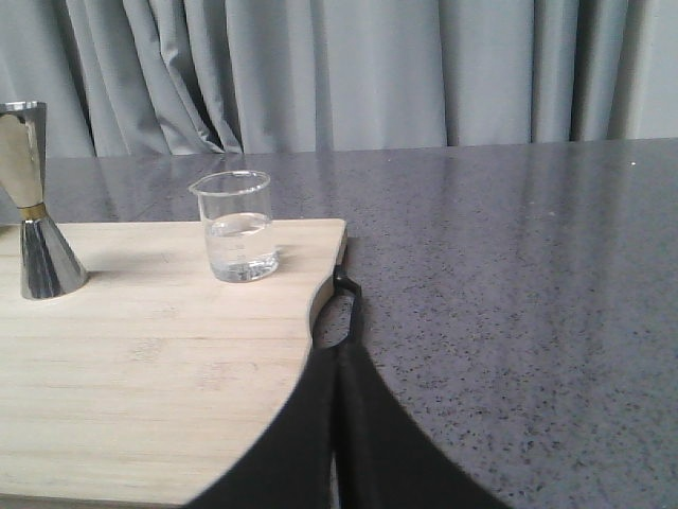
Range to pixel x=212, y=353, in cm? Leave out the unit.
25.8

How far is pixel x=89, y=227 located from pixel x=78, y=300, in cm? Leave out the unit.
14.4

Pixel x=89, y=227 or pixel x=642, y=344: which one is farther away from the camera?
pixel x=89, y=227

What's nearer the camera in this picture, pixel x=447, y=134 or pixel x=57, y=420?
pixel x=57, y=420

Depth-wise, which is further back, pixel x=78, y=300 or pixel x=586, y=355?
pixel x=78, y=300

How long would a straight line from pixel x=57, y=420 to pixel x=642, y=344 be, in cm? Leave out the unit.
28.3

